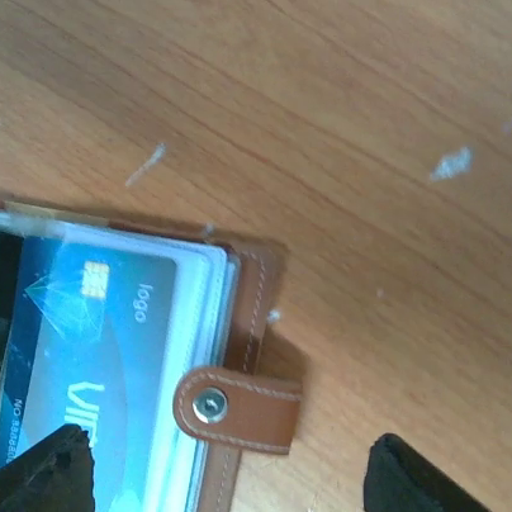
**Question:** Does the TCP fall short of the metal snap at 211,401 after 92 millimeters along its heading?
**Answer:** No.

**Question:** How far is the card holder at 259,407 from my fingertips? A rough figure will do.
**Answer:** About 0.05 meters.

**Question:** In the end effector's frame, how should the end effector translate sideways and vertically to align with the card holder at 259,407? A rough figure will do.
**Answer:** Right 0.01 meters; down 0.03 meters.

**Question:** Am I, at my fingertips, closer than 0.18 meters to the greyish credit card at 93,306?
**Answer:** Yes.

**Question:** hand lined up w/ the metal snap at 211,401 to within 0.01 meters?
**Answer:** No.

